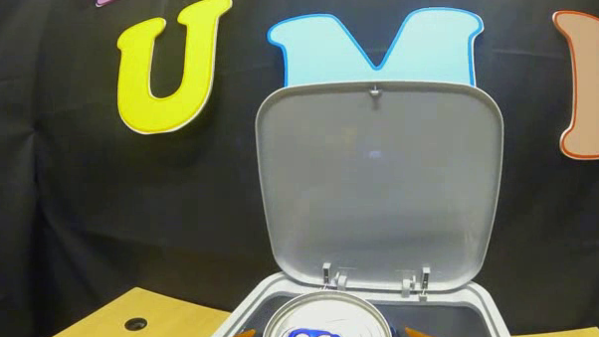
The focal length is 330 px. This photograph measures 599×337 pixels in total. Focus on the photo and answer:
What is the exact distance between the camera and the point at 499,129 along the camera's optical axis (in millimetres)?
197

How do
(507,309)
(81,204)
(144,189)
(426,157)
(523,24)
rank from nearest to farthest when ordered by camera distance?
(426,157) < (523,24) < (507,309) < (144,189) < (81,204)

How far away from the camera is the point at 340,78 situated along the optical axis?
1.489ft

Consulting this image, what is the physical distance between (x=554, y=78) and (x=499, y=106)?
12.2cm

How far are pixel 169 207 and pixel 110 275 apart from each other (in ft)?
1.29

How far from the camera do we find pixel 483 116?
0.20m

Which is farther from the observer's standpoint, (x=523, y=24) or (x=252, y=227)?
(x=252, y=227)

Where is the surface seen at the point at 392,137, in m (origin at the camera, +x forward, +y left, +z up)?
(0.227, -0.068, 0.027)

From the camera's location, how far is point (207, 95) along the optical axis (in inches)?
20.95

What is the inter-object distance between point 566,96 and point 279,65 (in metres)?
0.47

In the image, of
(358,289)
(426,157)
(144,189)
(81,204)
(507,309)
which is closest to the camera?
(426,157)

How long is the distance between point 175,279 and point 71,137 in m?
0.51

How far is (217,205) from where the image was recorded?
574 millimetres

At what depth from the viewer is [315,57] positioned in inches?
18.31

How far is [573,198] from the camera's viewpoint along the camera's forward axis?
374mm

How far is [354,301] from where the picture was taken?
133 millimetres

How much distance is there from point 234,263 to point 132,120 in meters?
0.40

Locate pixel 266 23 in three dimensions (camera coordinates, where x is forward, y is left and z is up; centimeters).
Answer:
(49.8, 6.3, 28.9)

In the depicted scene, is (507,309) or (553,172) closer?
(553,172)

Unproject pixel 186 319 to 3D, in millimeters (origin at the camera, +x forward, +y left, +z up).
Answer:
(605, 265, -376)

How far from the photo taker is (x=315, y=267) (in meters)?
0.29

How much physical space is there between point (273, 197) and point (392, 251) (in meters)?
0.12
